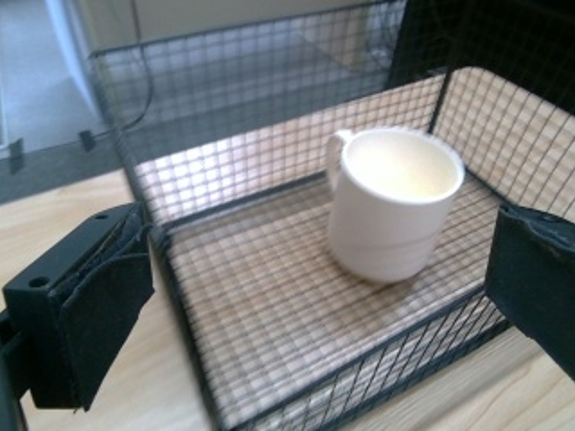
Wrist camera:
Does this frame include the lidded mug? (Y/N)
N.
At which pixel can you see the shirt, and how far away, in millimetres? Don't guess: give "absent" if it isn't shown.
absent
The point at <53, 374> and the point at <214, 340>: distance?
222 mm.
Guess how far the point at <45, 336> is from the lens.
62 mm.
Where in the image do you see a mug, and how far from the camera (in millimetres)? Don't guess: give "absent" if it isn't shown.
<390, 216>, 250 mm
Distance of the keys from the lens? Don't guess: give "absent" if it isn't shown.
absent
